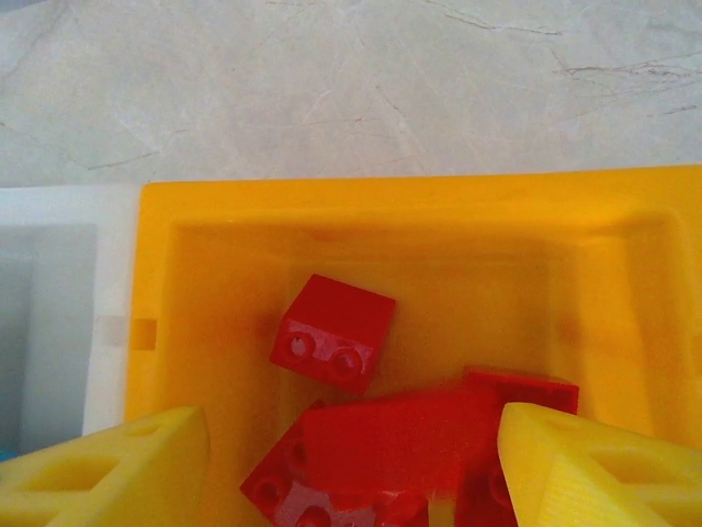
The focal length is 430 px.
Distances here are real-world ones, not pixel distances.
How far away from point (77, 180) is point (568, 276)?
209 mm

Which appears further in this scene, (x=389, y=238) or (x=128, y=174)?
(x=128, y=174)

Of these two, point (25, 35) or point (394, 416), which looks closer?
point (394, 416)

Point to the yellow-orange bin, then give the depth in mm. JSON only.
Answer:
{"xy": [384, 198], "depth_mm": 91}

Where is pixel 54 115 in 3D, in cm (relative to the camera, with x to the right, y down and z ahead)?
(-13.9, -7.1, 20.3)

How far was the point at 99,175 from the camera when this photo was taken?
0.639 ft

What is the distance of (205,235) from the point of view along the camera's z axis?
104 mm

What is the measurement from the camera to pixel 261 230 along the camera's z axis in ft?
0.339

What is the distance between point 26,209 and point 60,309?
0.098 metres

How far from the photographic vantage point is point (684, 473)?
6.3 centimetres

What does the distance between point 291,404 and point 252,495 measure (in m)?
0.038

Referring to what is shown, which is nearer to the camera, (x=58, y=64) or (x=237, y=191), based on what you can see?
(x=237, y=191)

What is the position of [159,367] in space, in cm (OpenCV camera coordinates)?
(-4.1, 2.3, 9.5)

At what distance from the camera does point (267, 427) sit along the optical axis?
147 mm

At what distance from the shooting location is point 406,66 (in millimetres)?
172

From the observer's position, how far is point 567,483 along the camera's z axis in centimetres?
6.6

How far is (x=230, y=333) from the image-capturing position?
0.122m

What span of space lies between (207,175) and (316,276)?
0.071 meters
